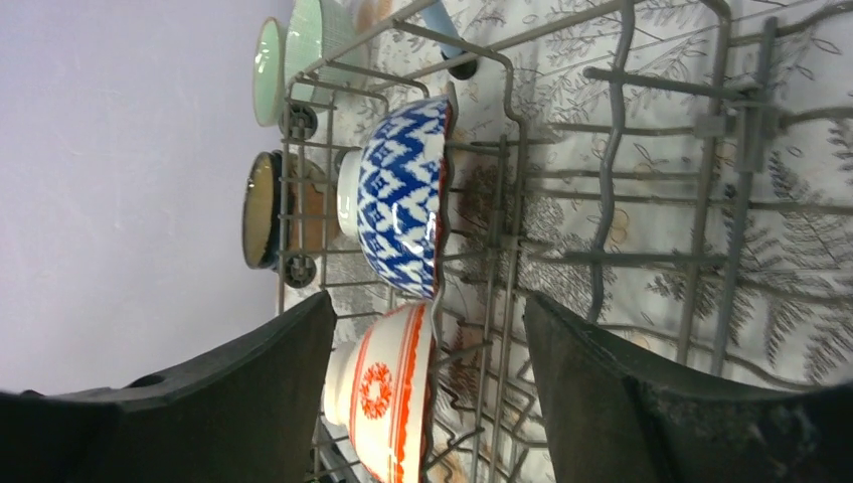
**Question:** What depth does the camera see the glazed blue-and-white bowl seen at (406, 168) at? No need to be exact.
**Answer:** Around 8 in

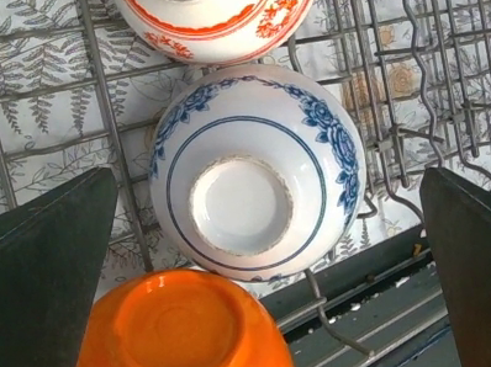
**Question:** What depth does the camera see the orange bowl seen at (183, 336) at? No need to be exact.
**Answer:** Around 8 in

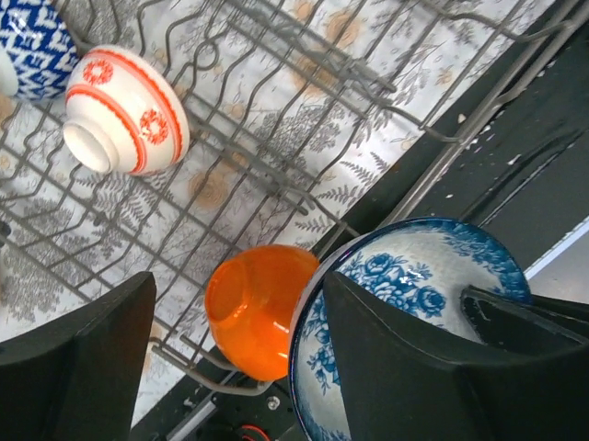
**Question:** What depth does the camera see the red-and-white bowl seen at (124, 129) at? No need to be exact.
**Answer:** Around 12 in

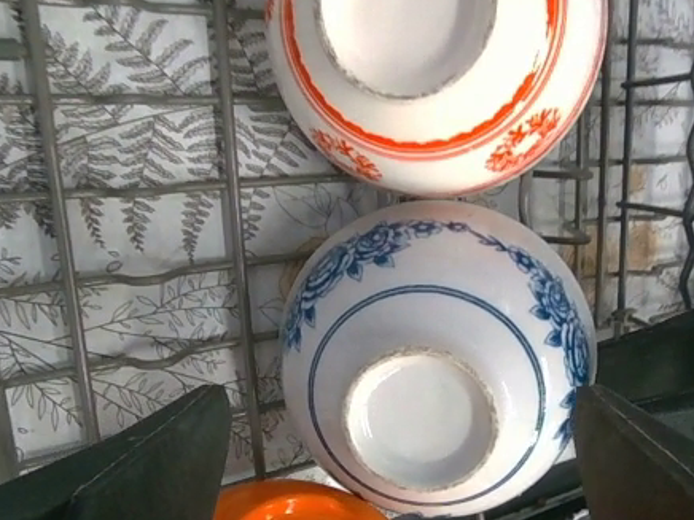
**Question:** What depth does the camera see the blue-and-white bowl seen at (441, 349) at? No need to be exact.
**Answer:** Around 8 in

